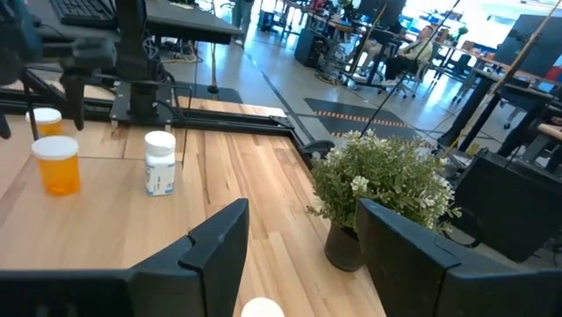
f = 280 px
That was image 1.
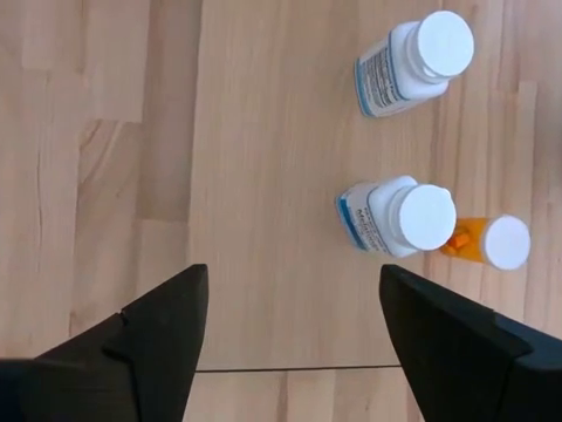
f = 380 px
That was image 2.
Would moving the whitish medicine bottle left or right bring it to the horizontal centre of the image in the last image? Left.
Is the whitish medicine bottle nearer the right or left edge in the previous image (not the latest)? Left.
